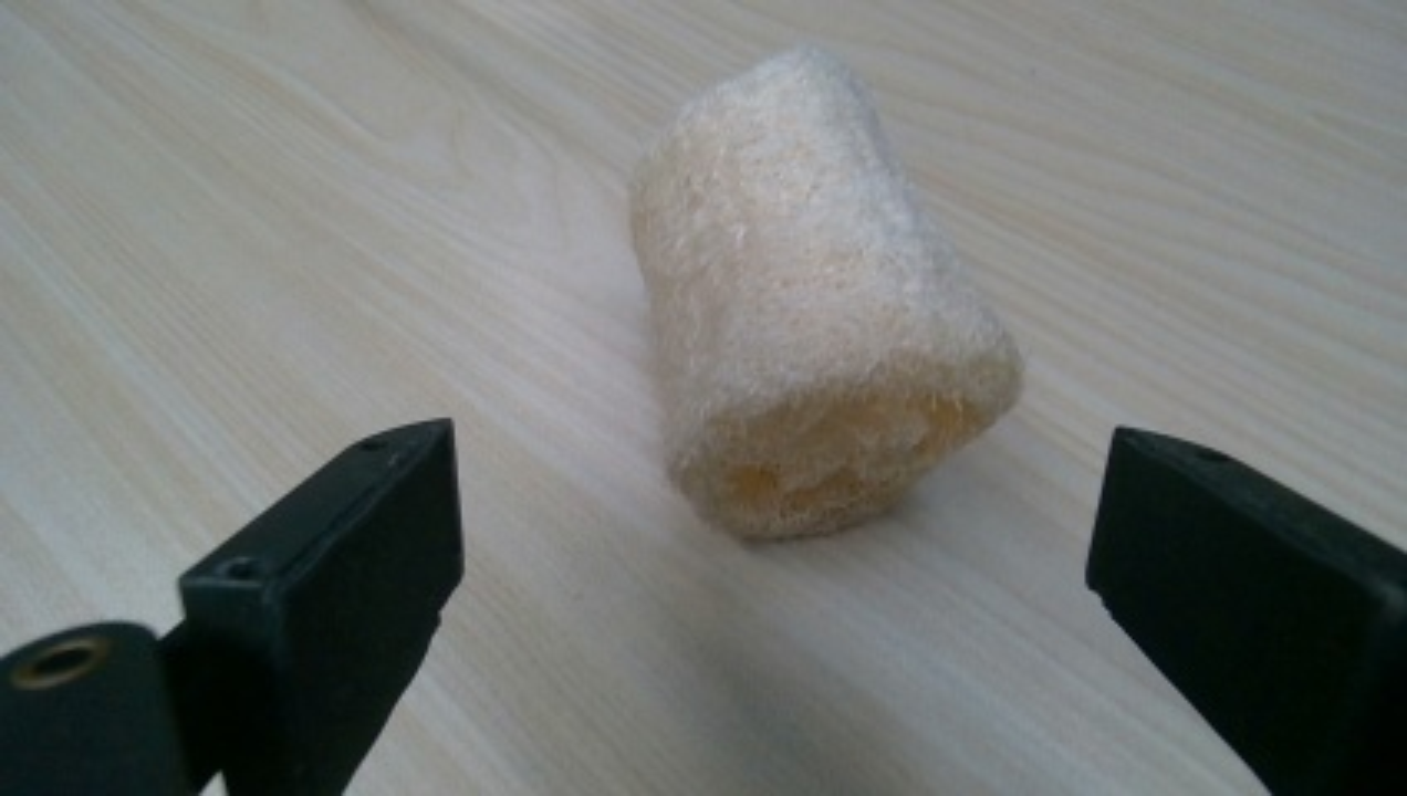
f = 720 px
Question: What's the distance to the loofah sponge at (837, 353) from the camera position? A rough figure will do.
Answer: 11 centimeters or so.

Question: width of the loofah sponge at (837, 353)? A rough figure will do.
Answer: Around 5 centimeters, I'd say.

